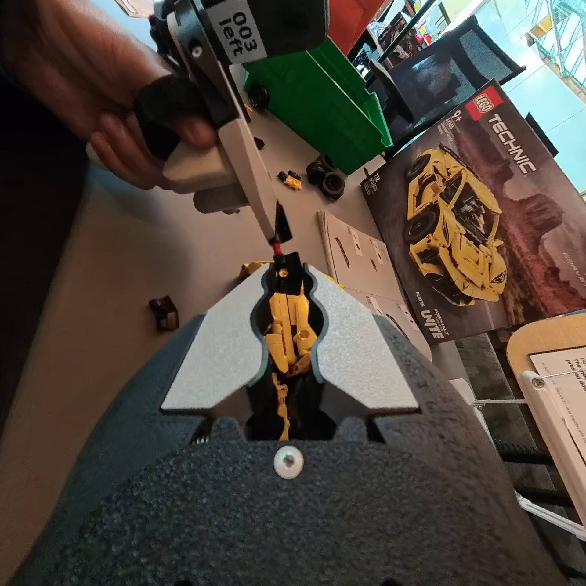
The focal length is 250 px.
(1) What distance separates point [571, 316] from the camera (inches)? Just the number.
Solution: 12.9
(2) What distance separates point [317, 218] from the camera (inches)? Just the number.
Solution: 15.6
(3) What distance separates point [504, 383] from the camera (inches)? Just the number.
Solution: 111.4
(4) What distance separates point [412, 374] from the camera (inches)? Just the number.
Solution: 2.8
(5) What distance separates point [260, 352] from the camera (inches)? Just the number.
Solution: 3.1
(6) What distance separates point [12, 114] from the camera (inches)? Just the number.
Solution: 6.4
